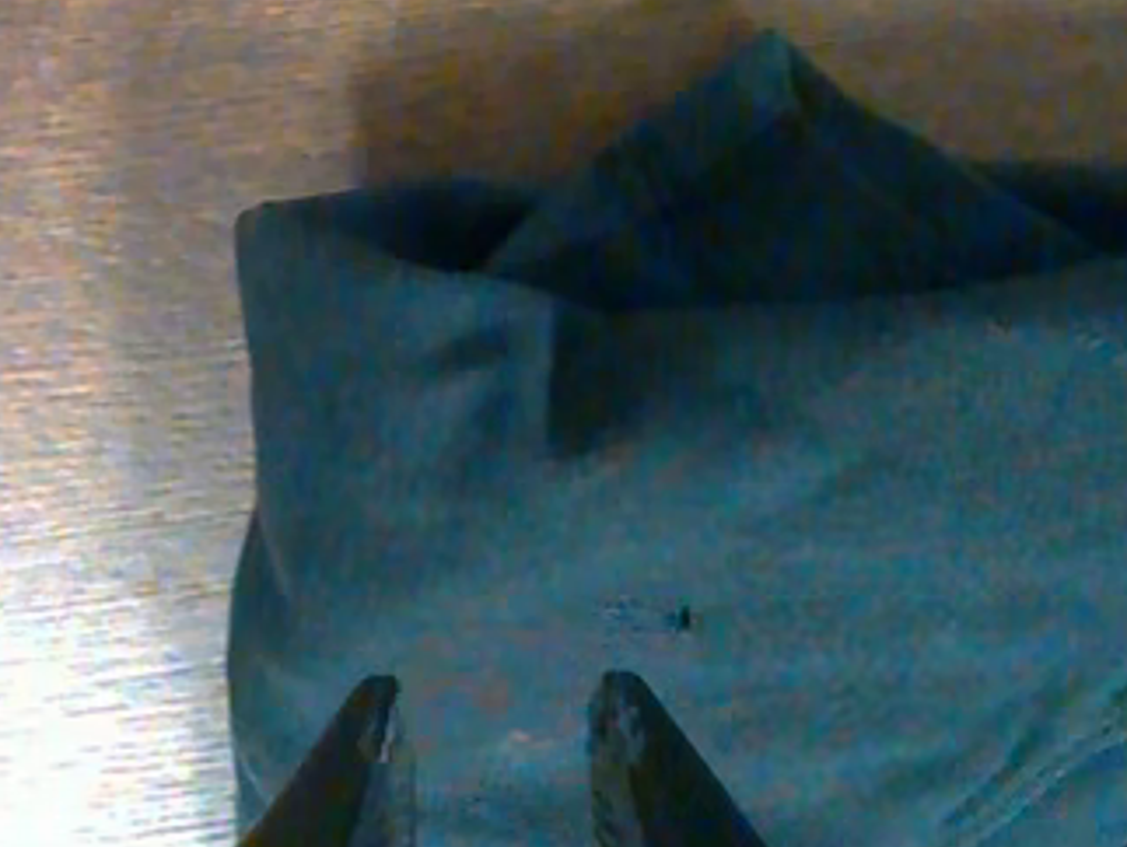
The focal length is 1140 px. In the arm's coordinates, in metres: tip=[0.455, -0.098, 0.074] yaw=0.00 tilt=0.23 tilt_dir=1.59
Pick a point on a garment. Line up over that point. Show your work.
Garment: at (1062, 488)
Going straight down, the gripper lands at: (503, 568)
Gap right in the picture ≈ 0.064 m
Gap up in the picture ≈ 0.007 m
Picture right, in the arm's axes = (cos(yaw), sin(yaw)) = (cos(0.00), sin(0.00)) = (1.000, 0.000)
Picture up, in the arm's axes = (-sin(yaw), cos(yaw)) = (0.000, 1.000)
Move = gap right × picture right + gap up × picture up = 0.064 × (1.000, 0.000) + 0.007 × (0.000, 1.000) = (0.064, 0.007) m
Target = tip + move = (0.455, -0.098) + (0.064, 0.007) = (0.519, -0.091) m
Distance to move = √(0.064² + 0.007²) = 0.064 m
Lined up before moving (within 0.02 m)? 0.064 ≥ 0.02, so no
